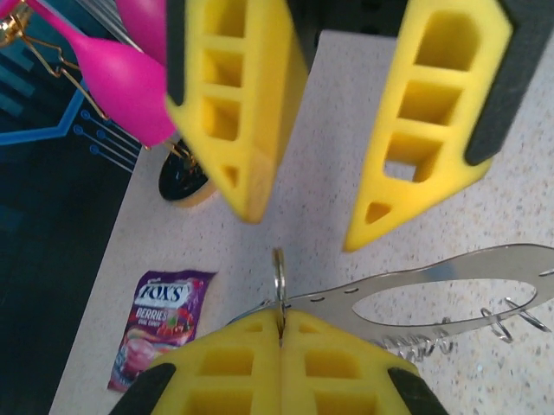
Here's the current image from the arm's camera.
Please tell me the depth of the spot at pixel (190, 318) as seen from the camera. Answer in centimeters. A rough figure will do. Roughly 40 centimeters from the viewpoint.
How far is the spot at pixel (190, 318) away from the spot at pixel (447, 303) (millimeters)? 278 millimeters or so.
